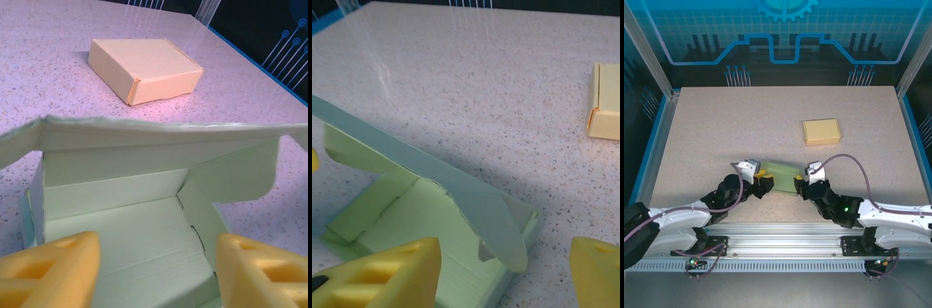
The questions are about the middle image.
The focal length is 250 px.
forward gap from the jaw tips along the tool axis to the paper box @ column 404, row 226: 12.3 cm
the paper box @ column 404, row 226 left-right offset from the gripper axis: 9.8 cm left
